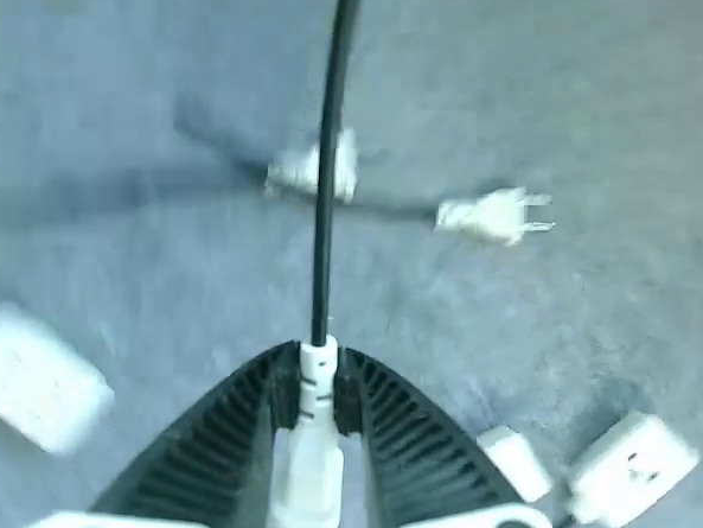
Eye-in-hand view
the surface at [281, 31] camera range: 22.6 centimetres
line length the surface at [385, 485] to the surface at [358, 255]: 15.7 centimetres
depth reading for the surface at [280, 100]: 22.9 centimetres
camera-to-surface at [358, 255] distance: 23.8 centimetres
